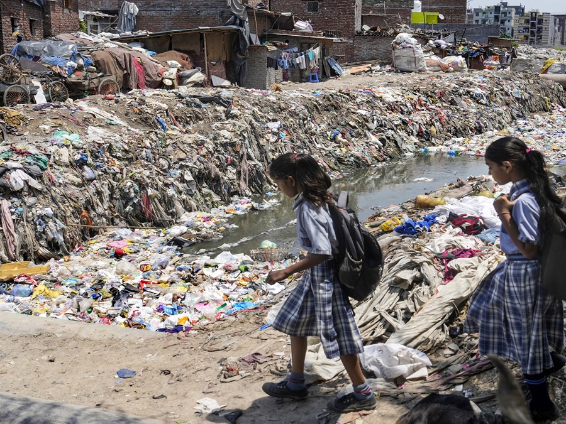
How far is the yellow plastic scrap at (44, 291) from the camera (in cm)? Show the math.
Edges: (32, 293), (60, 293)
True size: about 26.4 cm
Size in the image = 60 - 32 = 28 px
Focal length: about 620 px
Depth = focal length * true size / size in the image = 620 * 26.4 / 28 = 584.6 cm
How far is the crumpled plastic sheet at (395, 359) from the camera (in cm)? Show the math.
Edges: (360, 362), (431, 362)
True size: about 38.0 cm
Size in the image = 431 - 360 = 71 px
Depth = focal length * true size / size in the image = 620 * 38.0 / 71 = 331.8 cm
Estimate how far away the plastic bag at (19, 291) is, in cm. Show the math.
Edges: (10, 289), (32, 292)
True size: about 20.6 cm
Size in the image = sqrt((32 - 10)^2 + (292 - 289)^2) = 22 px
Depth = focal length * true size / size in the image = 620 * 20.6 / 22 = 580.5 cm
